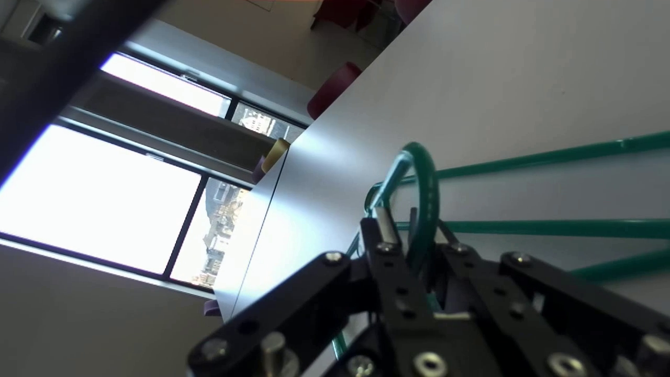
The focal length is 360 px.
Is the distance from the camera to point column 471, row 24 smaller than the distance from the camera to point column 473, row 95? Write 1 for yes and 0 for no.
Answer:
0
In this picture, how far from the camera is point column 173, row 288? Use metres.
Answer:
approximately 3.04 metres
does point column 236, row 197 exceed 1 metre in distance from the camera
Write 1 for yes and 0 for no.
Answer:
1
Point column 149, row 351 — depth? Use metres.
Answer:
approximately 2.92 metres
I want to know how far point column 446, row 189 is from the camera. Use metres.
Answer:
approximately 0.34 metres
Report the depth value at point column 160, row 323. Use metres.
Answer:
approximately 2.97 metres
